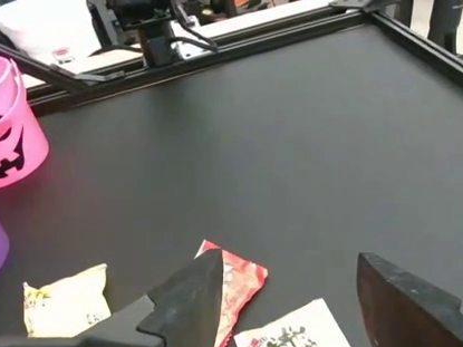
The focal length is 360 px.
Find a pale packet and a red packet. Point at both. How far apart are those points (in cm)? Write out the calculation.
Pale packet: pixel (65, 306), depth ≈ 30.6 cm
Red packet: pixel (243, 273), depth ≈ 31.2 cm
Gap in the image plane ≈ 15.4 cm
Depth gap = 31.2 - 30.6 = 0.6 cm
Straight-line distance = sqrt(gap in the image plane^2 + depth gap^2) = sqrt(15.4^2 + 0.6^2) = 15.4 cm
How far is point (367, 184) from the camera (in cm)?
37.0
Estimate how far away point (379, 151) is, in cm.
40.1
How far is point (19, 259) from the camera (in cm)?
36.8
